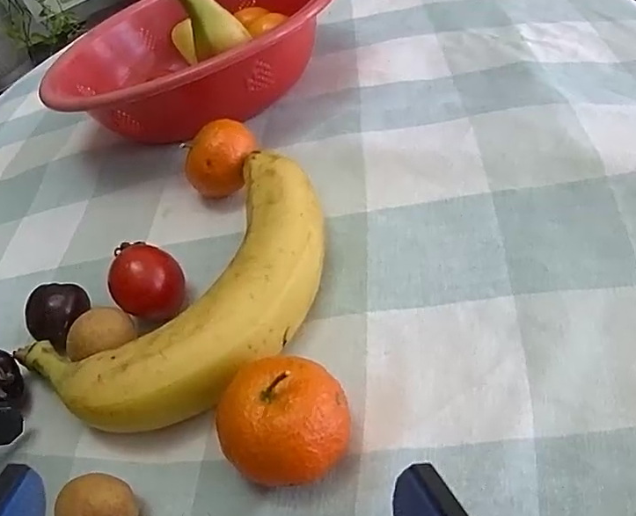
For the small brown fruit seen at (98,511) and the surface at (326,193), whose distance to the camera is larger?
The surface at (326,193)
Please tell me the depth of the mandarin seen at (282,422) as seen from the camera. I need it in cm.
About 13.7 cm
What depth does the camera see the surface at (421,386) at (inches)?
About 6.5 in
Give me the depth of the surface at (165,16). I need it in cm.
About 37.4 cm
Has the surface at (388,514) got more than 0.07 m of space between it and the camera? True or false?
True
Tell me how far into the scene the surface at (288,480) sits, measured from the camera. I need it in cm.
About 13.8 cm
